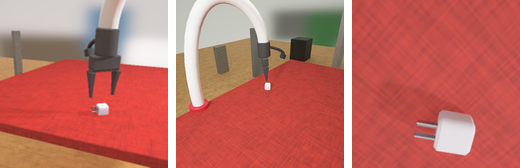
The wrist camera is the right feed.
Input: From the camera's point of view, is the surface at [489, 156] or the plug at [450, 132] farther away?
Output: The surface at [489, 156]
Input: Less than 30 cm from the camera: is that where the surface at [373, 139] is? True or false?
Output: True
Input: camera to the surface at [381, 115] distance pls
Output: 18.7 cm
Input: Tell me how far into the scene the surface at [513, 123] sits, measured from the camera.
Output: 18.2 cm
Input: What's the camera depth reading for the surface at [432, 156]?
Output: 19.4 cm
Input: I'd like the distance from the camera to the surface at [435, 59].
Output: 17.3 cm
